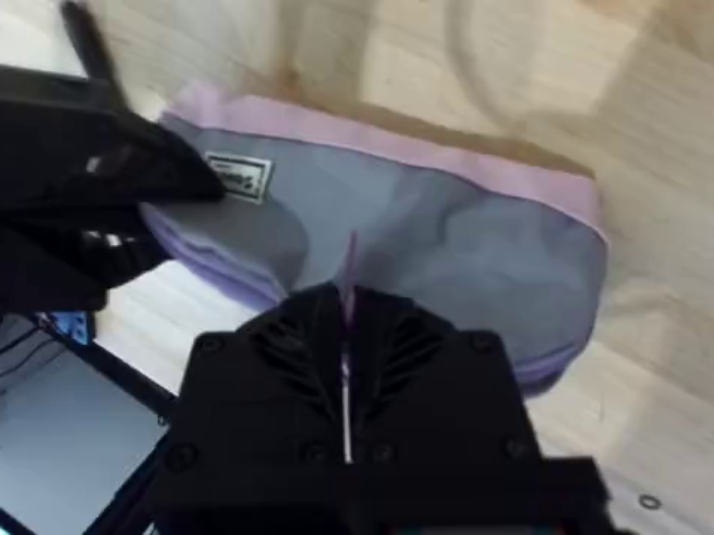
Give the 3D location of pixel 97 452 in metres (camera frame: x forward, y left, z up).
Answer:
(2.415, 1.162, -0.830)

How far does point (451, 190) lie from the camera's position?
22.7 centimetres

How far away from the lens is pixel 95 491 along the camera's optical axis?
2.343 m

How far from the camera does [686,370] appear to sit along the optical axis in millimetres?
277

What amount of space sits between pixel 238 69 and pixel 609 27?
17.9cm

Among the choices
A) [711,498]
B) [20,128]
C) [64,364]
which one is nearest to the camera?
[20,128]

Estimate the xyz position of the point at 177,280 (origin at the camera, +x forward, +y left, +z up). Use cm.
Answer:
(42.4, 14.1, -1.0)

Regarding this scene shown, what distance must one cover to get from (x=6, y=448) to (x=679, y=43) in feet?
9.082

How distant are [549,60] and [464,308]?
10.7 centimetres

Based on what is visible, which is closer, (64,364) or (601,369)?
(601,369)

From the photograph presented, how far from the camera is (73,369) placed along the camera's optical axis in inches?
100.16

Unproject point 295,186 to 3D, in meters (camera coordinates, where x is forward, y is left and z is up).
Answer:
(0.238, 0.027, 0.036)

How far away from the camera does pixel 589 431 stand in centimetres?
32.8

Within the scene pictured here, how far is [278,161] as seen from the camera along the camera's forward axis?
0.796 ft

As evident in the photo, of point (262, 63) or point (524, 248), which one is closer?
point (524, 248)

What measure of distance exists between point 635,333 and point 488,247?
111 millimetres

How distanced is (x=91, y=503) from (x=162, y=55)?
252.7 cm

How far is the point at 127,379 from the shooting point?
2.589 metres

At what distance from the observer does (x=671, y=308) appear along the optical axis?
261 mm

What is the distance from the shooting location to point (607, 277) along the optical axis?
0.267m

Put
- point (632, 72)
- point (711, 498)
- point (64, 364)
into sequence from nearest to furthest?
point (632, 72)
point (711, 498)
point (64, 364)

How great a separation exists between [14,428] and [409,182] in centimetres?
269.3

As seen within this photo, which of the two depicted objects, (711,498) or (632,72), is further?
(711,498)
